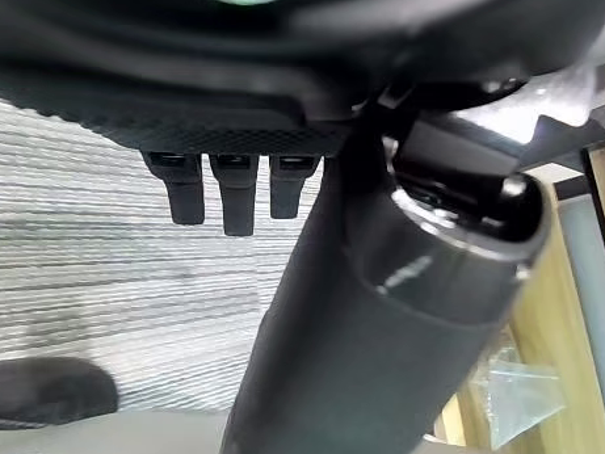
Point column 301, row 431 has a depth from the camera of 8 centimeters.
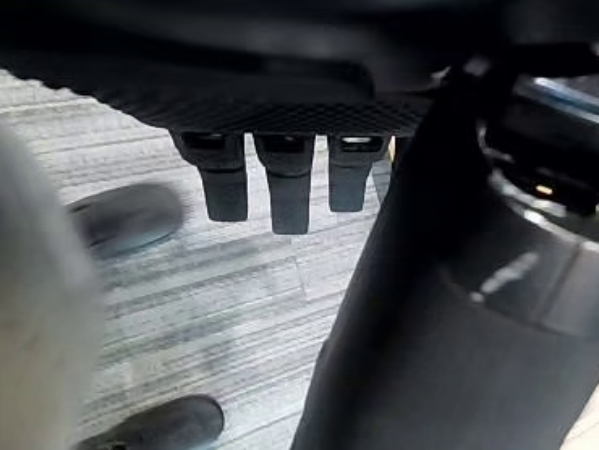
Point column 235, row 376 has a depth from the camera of 61 centimeters.
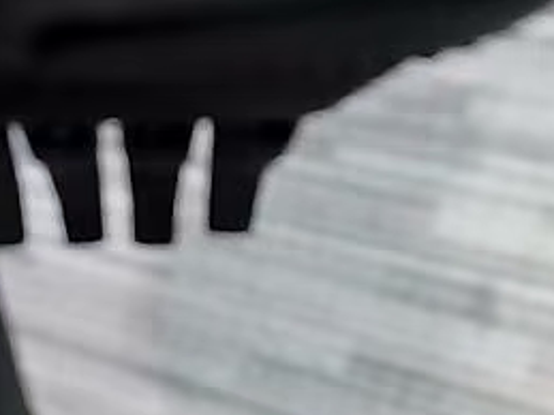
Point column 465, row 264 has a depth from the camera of 60 centimeters.
